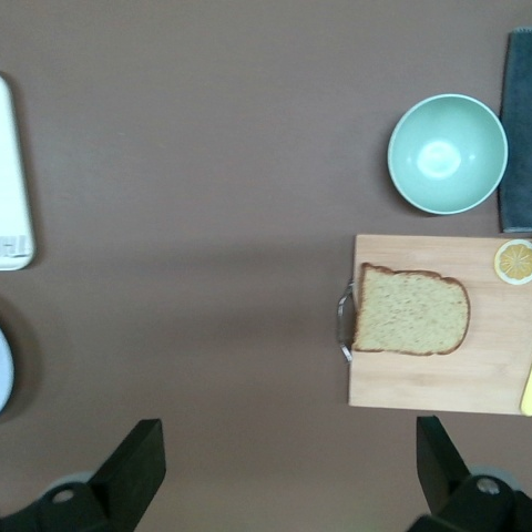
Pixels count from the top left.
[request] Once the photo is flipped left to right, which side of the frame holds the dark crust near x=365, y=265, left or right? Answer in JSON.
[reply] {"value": "left"}
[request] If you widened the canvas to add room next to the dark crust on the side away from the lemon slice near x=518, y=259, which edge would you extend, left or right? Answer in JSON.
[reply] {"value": "left"}
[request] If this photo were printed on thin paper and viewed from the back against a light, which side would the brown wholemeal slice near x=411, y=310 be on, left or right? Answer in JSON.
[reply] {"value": "left"}
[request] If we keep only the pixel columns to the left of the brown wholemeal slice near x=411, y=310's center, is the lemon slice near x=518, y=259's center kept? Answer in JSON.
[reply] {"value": "no"}
